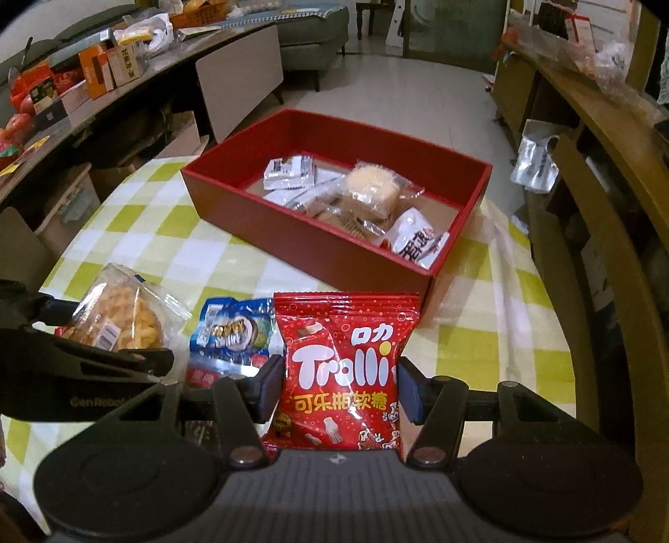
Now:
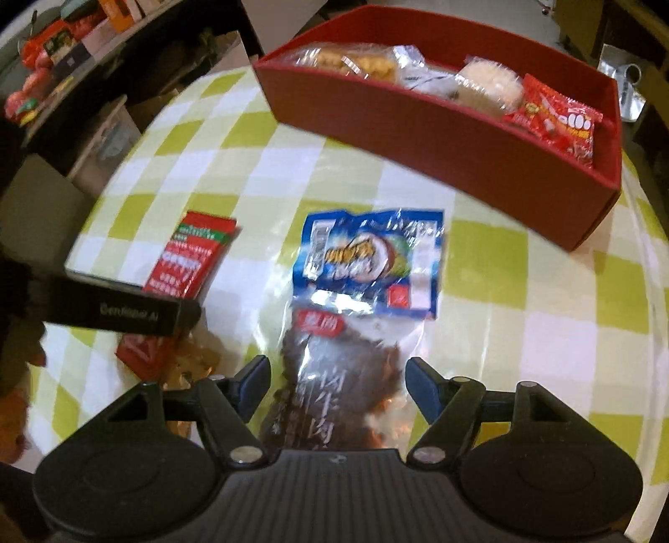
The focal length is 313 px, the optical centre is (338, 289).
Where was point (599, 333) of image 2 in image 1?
hidden
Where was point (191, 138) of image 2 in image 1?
[135, 220]
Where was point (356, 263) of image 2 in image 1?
[230, 337]
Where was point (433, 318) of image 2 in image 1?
hidden
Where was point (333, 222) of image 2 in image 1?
[221, 306]
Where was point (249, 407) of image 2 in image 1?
on the gripper
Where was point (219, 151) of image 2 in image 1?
[153, 236]
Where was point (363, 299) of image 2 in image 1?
[234, 363]
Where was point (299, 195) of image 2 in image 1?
[204, 283]
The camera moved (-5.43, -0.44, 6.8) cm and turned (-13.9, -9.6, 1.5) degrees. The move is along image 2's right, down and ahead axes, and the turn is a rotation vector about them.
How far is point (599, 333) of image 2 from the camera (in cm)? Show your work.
In image 1: hidden, so can't triangulate
Depth by eye ≈ 14.6 cm
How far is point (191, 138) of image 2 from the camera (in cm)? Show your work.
In image 1: (135, 220)
Lens distortion: too large to triangulate
Depth by eye ≈ 29.3 cm
